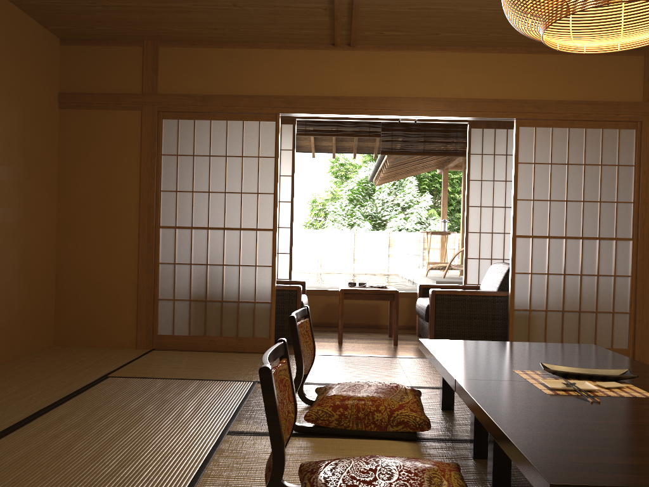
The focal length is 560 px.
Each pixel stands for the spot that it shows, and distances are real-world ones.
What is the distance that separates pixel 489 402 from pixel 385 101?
123 inches

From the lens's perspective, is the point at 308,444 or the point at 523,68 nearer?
the point at 308,444

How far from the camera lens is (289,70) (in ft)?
14.9

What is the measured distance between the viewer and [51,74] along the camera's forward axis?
443cm

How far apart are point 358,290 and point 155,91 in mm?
2403

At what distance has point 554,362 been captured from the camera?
8.65 ft

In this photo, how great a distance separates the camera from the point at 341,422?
8.39 feet

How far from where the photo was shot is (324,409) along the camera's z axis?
2.58 metres

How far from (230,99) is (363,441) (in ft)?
9.98

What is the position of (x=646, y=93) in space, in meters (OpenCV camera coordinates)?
(2.55, -1.28, 4.45)

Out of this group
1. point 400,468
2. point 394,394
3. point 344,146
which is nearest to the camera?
point 400,468

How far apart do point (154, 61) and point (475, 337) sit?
353 centimetres

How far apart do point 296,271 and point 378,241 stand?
6.50ft

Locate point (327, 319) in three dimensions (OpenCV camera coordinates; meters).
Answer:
(0.03, 0.72, 6.22)

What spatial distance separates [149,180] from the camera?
4.55 meters

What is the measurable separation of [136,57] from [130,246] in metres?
1.54

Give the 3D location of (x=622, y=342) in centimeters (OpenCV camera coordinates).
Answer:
(393, 116, 740)

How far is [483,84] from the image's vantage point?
14.7ft

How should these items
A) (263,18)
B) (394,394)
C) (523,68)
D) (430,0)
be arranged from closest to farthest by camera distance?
(394,394), (430,0), (263,18), (523,68)

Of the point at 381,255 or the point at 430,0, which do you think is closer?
the point at 430,0

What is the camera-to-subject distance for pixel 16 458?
7.28ft

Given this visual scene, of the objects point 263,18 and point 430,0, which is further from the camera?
point 263,18

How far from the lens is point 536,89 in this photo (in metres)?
4.48
